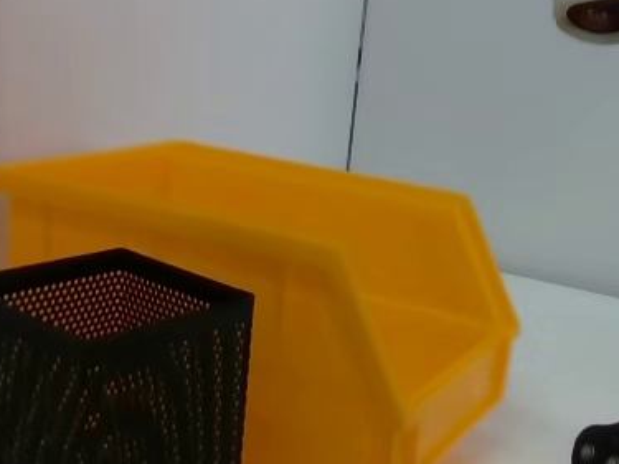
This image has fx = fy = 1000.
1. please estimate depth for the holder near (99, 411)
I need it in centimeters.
That's 30.4 centimeters.
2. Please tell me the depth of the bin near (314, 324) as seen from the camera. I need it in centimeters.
About 39.0 centimeters from the camera.
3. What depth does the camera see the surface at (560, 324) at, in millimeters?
Its depth is about 690 millimeters.
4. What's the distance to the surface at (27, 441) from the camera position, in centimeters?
The depth is 32.0 centimeters.
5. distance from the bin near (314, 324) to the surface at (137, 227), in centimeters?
It's about 8.9 centimeters.
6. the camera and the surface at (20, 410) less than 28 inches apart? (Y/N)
Y
